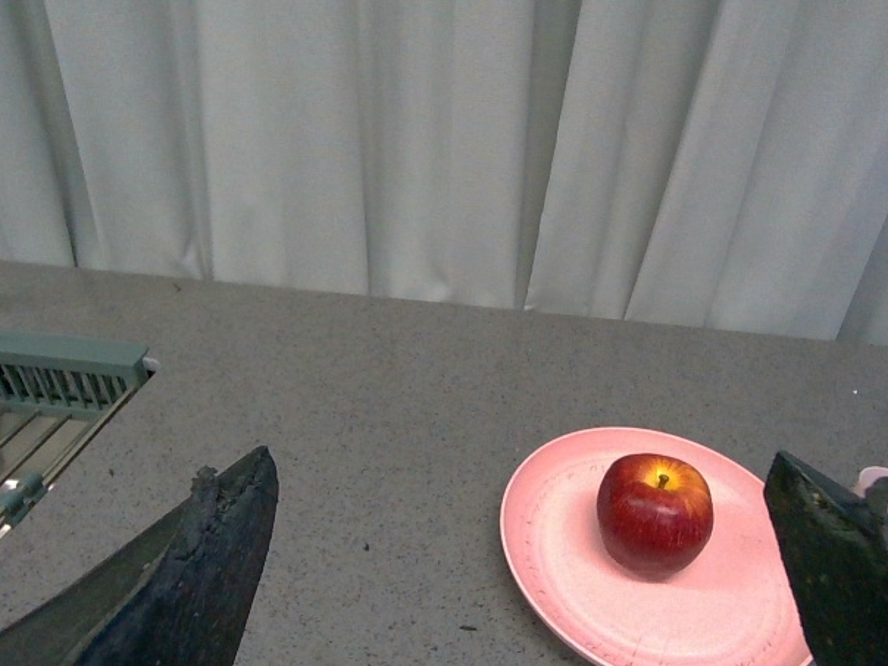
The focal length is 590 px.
From the camera's perspective, should a hand pushing the dark red apple sideways away from the gripper start on its right or left side?
A. left B. right
Answer:
A
In a right-to-left scan of the image, is the dark red apple met before or after the midpoint?
A. before B. after
Answer:
A
